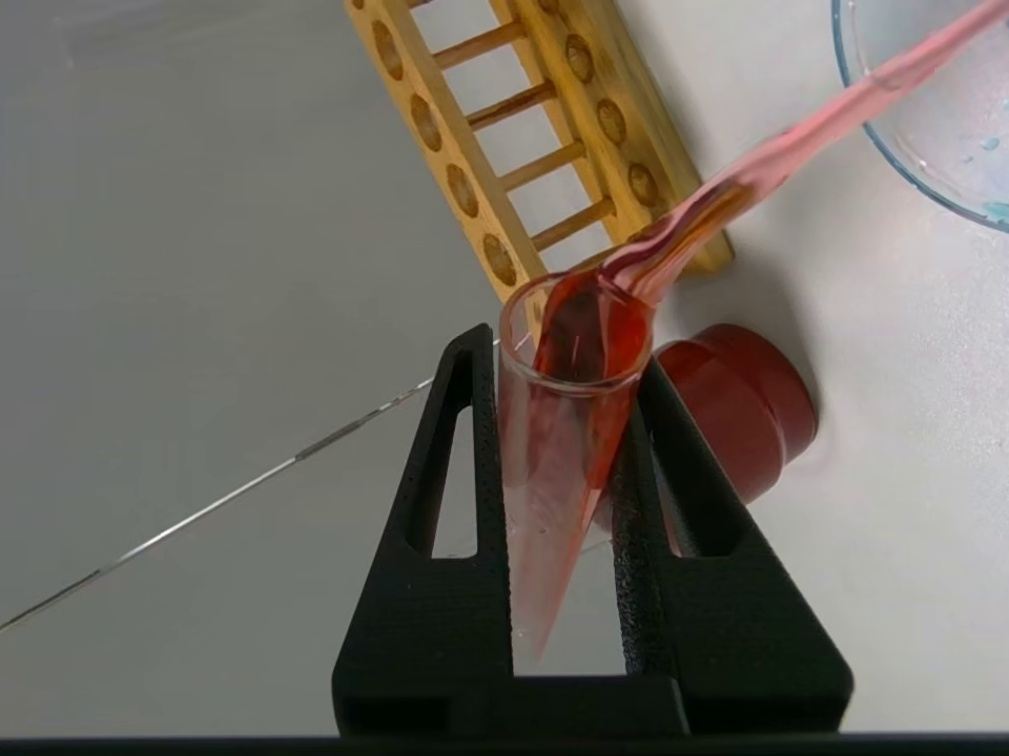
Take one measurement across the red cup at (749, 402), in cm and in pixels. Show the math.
True span ≈ 6.5 cm
Endpoints: (706, 329), (785, 463)
Span in pixels = √((785 - 706)² + (463 - 329)²) = 156 px
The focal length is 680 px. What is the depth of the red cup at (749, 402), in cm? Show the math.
Depth = focal length · true span / span in pixels = 680 · 6.5 / 156 = 28.3 cm
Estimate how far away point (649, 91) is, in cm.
26.7
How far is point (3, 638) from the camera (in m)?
0.391
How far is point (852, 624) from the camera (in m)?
0.345
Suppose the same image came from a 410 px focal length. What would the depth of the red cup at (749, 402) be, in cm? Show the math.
Depth = focal length · true span / span in pixels = 410 · 6.5 / 156 = 17.1 cm
